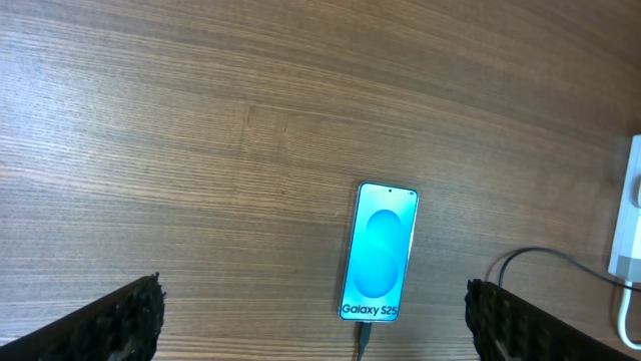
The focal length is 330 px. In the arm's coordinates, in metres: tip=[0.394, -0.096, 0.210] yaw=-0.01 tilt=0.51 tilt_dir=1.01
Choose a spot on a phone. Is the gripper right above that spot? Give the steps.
Phone: at (386, 202)
Spot straight below the gripper: (252, 210)
Gap right in the image ~ 0.137 m
Gap up in the image ~ 0.006 m
Image right, in the arm's axes = (cos(yaw), sin(yaw)) = (cos(-0.01), sin(-0.01)) = (1.000, -0.010)
Image up, in the arm's axes = (-sin(yaw), cos(yaw)) = (0.010, 1.000)
Move = gap right * image right + gap up * image up = 0.137 * (1.000, -0.010) + 0.006 * (0.010, 1.000) = (0.137, 0.005) m
Target = tip + move = (0.394, -0.096) + (0.137, 0.005) = (0.531, -0.091) m
Length of the move = sqrt(0.137**2 + 0.005**2) = 0.137 m
Lined up (within 0.02 m)? 0.137 >= 0.02, so no
